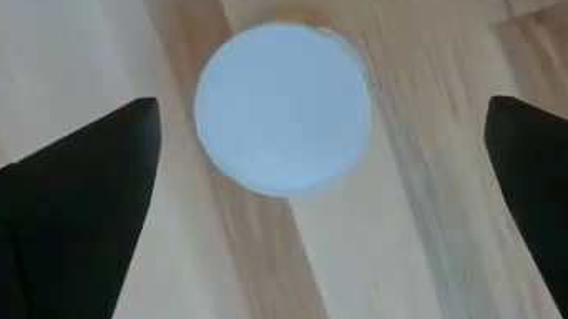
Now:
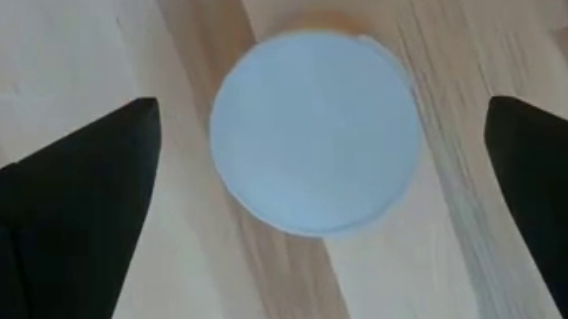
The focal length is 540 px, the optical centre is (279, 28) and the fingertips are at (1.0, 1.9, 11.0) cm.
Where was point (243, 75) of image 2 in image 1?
[221, 63]
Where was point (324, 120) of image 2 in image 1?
[292, 97]
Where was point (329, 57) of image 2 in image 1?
[294, 46]
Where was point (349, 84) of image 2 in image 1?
[313, 66]
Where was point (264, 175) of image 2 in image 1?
[244, 145]
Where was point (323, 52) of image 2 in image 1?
[289, 42]
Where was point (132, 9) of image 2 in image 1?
[118, 4]
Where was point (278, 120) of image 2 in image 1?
[253, 97]
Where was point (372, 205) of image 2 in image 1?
[332, 169]
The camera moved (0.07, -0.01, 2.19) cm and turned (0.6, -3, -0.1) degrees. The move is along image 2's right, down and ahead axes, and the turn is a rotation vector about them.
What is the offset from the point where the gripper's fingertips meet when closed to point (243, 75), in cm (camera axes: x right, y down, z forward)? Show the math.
In image 1: (221, 63)
Lens distortion: small
With the camera's turn undone = (221, 63) rotated by (-0.6, 3, 0.1) degrees = (249, 68)
Parallax in y = 68 - 75 = -7 px, too small to triangulate
Estimated depth ≈ 11.3 cm
Right of the camera = (x - centre x) × depth / focal length = (243 - 279) × 11.3 / 540 = -0.8 cm
Down from the camera = (y - centre y) × depth / focal length = (75 - 28) × 11.3 / 540 = 1.0 cm
From the fingertips = (right, down, depth) - fingertips = (-0.8, 1.0, 11.3) - (1.0, 1.9, 11.0) = (-1.8, -0.9, 0.3) cm
Between the fingers? maybe
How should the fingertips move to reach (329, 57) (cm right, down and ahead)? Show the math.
In image 1: (294, 46)
Lens distortion: small
With the camera's turn undone = (294, 46) rotated by (-0.6, 3, 0.1) degrees = (322, 52)
Parallax in x = 322 - 329 = -7 px, too small to triangulate
Estimated depth ≈ 11.0 cm
Right of the camera = (x - centre x) × depth / focal length = (329 - 279) × 11.0 / 540 = 1.0 cm
Down from the camera = (y - centre y) × depth / focal length = (57 - 28) × 11.0 / 540 = 0.6 cm
From the fingertips = (right, down, depth) - fingertips = (1.0, 0.6, 11.0) - (1.0, 1.9, 11.0) = (0.0, -1.3, 0.0) cm
Between the fingers? maybe
